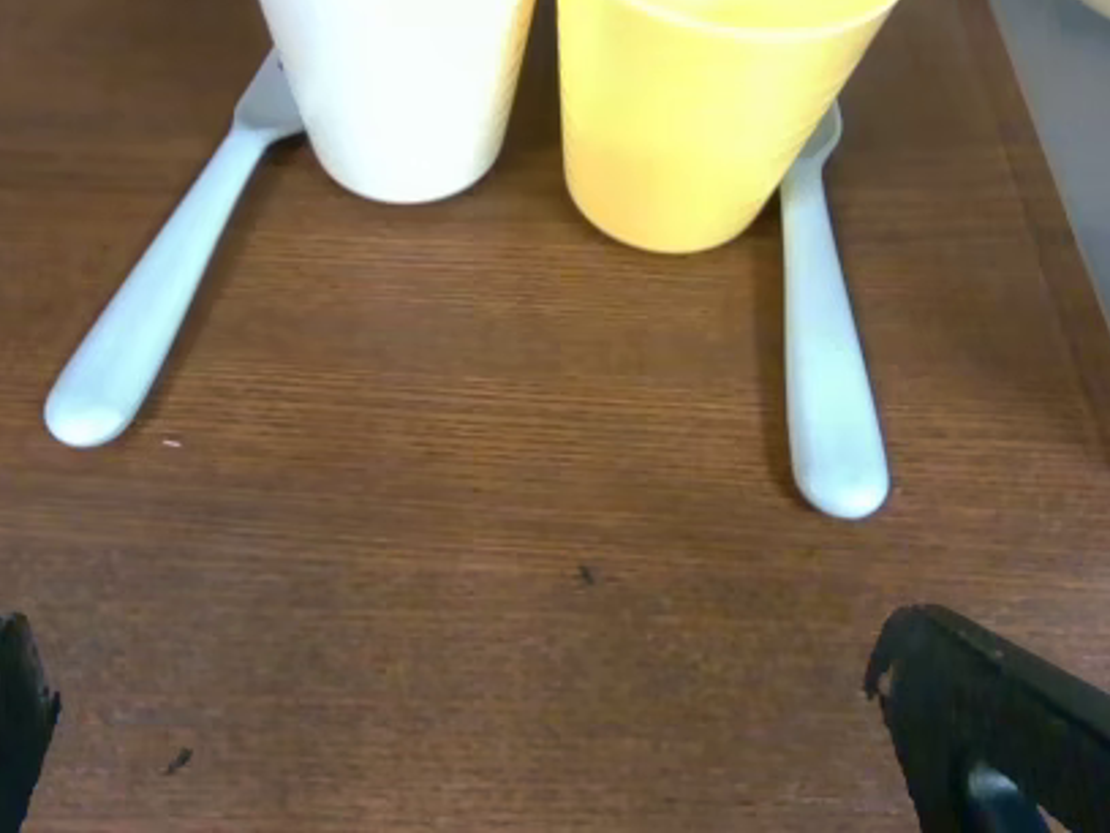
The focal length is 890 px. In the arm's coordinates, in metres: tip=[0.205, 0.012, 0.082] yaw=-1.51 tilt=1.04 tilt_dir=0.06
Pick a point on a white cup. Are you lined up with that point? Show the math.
White cup: at (409, 112)
Where the gripper would land if lowered straight down: (466, 782)
Offset right in the image ≈ -0.017 m
Offset up in the image ≈ 0.145 m
Image right, in the arm's axes = (cos(yaw), sin(yaw)) = (cos(-1.51), sin(-1.51)) = (0.061, -0.998)
Image up, in the arm's axes = (-sin(yaw), cos(yaw)) = (0.998, 0.061)
Move = offset right * image right + offset up * image up = -0.017 * (0.061, -0.998) + 0.145 * (0.998, 0.061) = (0.144, 0.026) m
New position = tip + move = (0.205, 0.012) + (0.144, 0.026) = (0.349, 0.038) m
Length of the move = sqrt(0.144^2 + 0.026^2) = 0.146 m
Lined up (within 0.02 m)? 0.146 >= 0.02, so no
